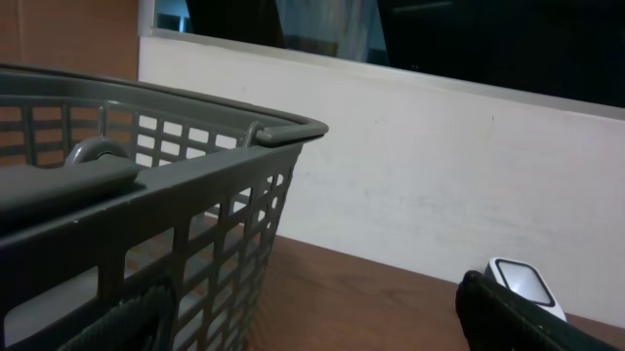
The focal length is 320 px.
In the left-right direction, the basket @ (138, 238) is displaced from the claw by 0.049 meters to the left.
